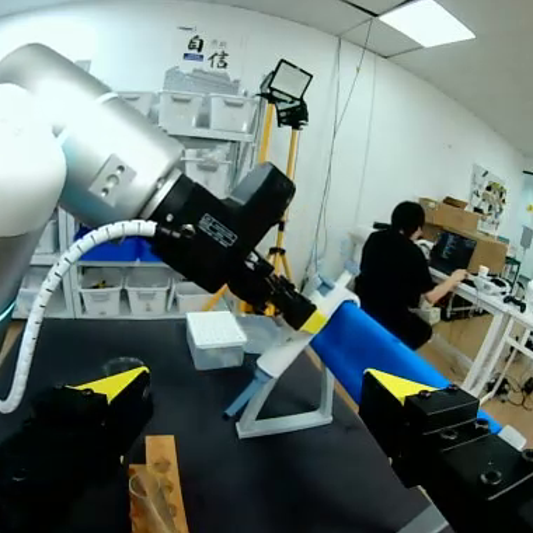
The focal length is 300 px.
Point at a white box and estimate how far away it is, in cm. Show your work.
Location: (216, 340)
Edges: (189, 342), (246, 338)
Apparent span = √((246 - 189)² + (342 - 338)²) = 57 px
Actual span ≈ 11.4 cm
Distance = focal length · actual span / apparent span = 300 · 11.4 / 57 = 60.0 cm
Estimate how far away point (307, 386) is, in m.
0.551
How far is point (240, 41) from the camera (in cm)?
189.1
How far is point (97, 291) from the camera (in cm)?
175.3
